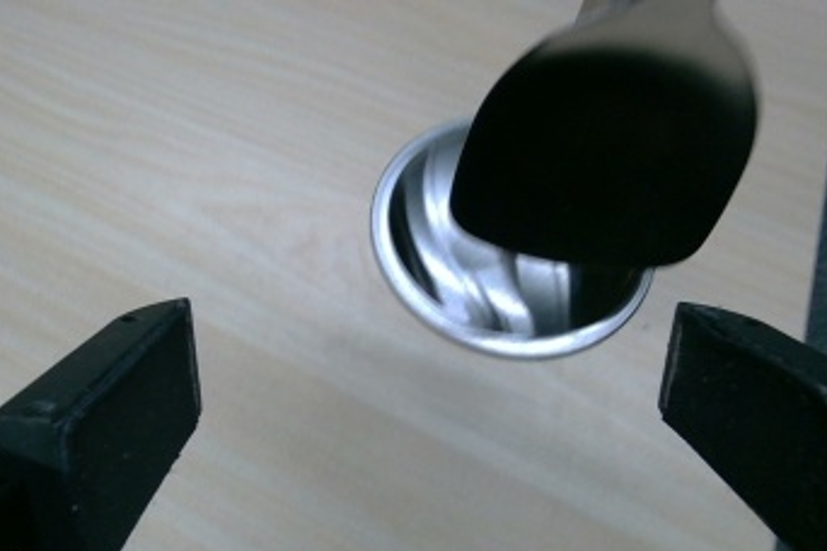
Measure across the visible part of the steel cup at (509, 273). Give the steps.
True size: about 13.5 cm
Endpoints: (385, 172), (594, 342)
Apparent size = sqrt((594 - 385)^2 + (342 - 172)^2) = 269 px
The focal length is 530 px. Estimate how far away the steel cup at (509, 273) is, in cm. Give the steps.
Depth = focal length * true size / apparent size = 530 * 13.5 / 269 = 26.6 cm
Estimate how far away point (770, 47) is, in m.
0.345
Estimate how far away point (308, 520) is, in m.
0.213
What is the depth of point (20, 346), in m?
0.241
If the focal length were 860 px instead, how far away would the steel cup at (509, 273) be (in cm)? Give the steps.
Depth = focal length * true size / apparent size = 860 * 13.5 / 269 = 43.2 cm
